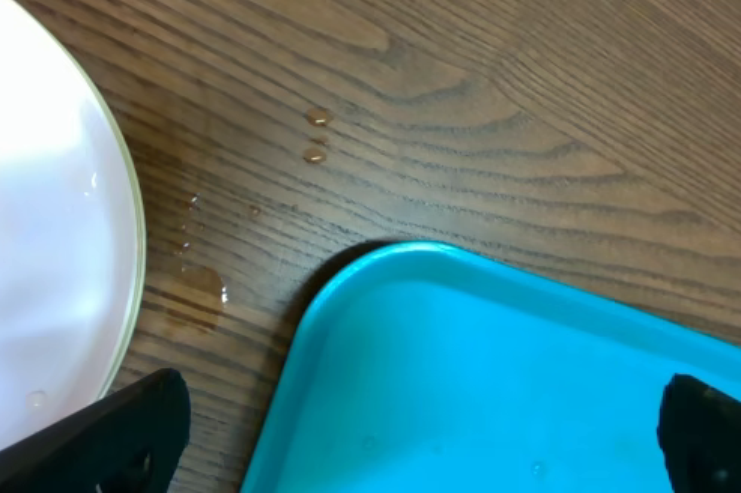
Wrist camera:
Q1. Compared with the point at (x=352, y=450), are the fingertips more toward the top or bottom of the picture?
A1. Top

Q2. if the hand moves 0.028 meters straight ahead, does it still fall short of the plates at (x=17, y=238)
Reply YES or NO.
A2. YES

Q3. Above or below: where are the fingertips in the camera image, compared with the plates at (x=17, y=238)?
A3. Below

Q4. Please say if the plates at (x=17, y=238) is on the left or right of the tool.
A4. Left

